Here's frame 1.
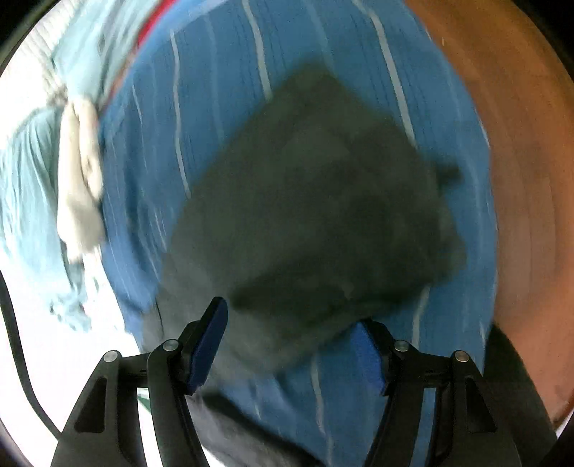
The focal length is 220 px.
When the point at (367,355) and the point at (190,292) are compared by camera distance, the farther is the point at (190,292).
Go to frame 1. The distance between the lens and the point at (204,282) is 15cm.
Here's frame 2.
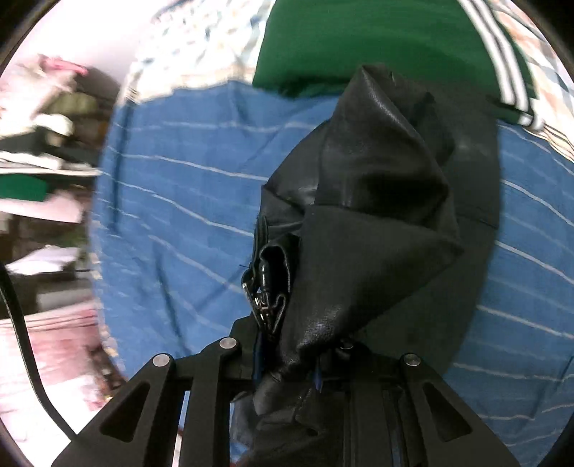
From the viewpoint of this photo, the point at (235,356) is 7cm away.
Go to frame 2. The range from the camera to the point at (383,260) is 6cm.
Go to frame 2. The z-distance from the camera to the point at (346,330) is 7cm.
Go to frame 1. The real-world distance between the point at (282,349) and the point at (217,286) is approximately 6cm.
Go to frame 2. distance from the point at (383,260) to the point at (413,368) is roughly 4cm
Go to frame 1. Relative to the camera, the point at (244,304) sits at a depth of 13cm.
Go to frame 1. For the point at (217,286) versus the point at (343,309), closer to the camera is the point at (343,309).
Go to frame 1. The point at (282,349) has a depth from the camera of 12cm.
